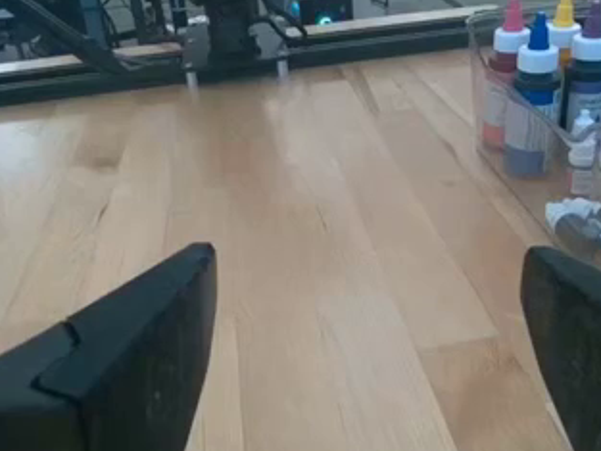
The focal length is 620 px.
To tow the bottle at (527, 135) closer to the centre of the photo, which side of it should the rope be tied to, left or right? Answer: Left.
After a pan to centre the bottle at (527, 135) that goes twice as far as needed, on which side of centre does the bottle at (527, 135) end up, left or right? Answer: Left.
